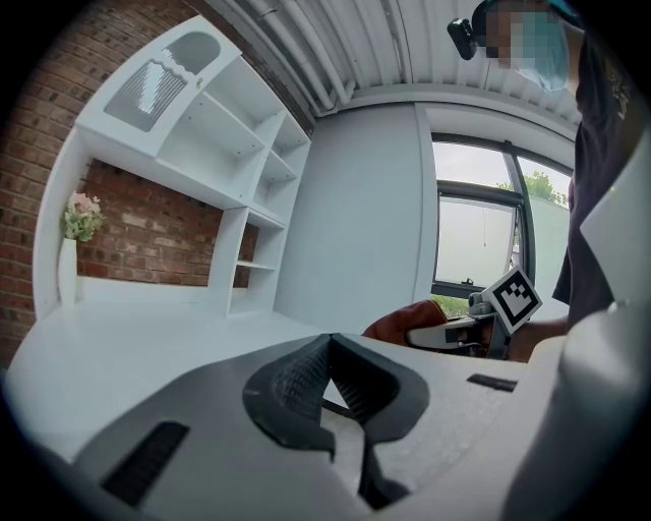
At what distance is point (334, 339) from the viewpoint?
0.319ft

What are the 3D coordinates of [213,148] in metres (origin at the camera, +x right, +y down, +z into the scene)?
(-0.598, -0.581, 0.597)

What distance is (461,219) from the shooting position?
1.144m

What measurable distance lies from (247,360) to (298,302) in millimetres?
1181

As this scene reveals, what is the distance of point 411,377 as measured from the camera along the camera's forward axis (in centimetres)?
5.1

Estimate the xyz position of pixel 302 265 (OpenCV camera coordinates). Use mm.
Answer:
(-195, 55, 1229)

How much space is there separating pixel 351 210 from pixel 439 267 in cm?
93.7

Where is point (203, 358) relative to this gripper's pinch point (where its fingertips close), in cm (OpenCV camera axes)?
(-34.7, 22.4, 20.3)

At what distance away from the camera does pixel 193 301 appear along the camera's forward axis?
631 millimetres

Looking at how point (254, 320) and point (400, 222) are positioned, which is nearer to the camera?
point (254, 320)

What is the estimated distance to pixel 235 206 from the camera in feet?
2.162

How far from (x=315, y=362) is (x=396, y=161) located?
4.512 ft

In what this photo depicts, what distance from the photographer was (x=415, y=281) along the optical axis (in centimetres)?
87.6

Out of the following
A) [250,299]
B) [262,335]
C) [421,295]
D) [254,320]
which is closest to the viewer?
[262,335]

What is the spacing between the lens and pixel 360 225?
1.078 meters

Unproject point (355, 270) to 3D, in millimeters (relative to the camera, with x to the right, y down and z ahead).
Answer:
(197, 82, 1044)

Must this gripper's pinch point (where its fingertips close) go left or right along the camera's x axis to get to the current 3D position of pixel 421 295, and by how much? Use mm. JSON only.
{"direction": "right", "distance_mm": 566}

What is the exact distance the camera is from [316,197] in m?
1.274

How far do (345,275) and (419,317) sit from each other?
2.852ft

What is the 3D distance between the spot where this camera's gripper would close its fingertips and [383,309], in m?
0.933

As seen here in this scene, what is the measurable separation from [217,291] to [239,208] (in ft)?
1.399

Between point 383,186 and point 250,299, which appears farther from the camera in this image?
point 383,186

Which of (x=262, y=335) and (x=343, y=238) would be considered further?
(x=343, y=238)

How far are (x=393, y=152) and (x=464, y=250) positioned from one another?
106.5 centimetres

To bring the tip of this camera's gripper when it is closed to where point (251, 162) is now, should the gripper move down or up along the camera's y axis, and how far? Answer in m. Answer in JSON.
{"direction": "up", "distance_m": 0.553}

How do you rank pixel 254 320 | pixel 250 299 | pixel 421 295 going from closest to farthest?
pixel 254 320 → pixel 421 295 → pixel 250 299

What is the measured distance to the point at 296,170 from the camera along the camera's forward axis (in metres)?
0.944
